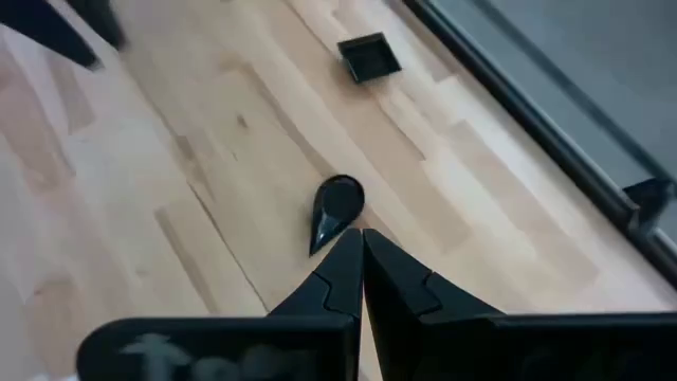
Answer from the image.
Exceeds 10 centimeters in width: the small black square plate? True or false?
false

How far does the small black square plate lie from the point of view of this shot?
42 centimeters

